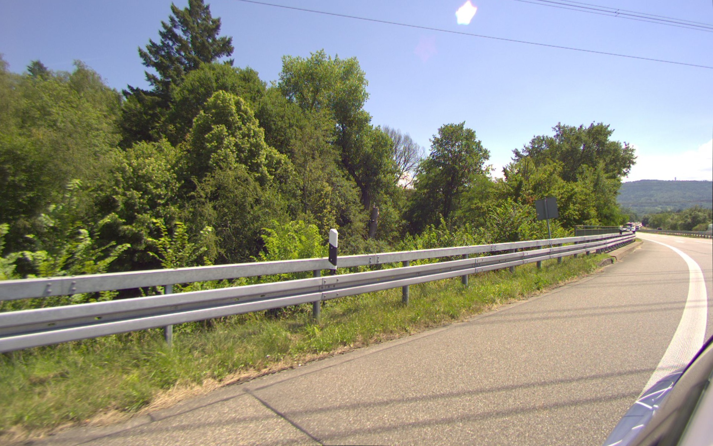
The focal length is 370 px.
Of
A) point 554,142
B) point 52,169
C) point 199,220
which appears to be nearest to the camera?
point 199,220

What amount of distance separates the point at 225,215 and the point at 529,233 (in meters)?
16.8

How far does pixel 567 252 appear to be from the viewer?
1156cm

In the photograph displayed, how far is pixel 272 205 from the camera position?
24302 millimetres

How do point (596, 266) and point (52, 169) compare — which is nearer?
point (596, 266)

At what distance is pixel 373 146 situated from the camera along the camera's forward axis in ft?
161

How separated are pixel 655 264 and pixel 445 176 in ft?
125

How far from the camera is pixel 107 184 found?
26826 mm

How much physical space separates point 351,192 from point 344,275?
112ft

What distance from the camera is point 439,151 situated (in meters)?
49.4

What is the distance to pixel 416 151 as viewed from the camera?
65465 millimetres

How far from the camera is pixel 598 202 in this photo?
34.9m

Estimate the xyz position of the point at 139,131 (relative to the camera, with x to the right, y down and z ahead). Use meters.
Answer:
(-22.10, -8.73, 38.41)

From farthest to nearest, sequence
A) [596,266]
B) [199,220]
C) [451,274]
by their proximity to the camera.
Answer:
[199,220]
[596,266]
[451,274]

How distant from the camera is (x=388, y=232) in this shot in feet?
154

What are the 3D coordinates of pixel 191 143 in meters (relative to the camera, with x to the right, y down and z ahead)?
(-11.85, -5.34, 27.24)

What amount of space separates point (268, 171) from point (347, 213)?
15.8 metres

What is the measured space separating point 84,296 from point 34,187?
8.87 metres

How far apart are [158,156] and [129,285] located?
9151mm

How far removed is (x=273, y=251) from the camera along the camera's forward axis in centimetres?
813

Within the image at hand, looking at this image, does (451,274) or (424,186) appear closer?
(451,274)

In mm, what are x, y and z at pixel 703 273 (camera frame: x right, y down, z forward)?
(10587, 1573, 11082)

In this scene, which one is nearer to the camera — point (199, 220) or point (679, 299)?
point (679, 299)
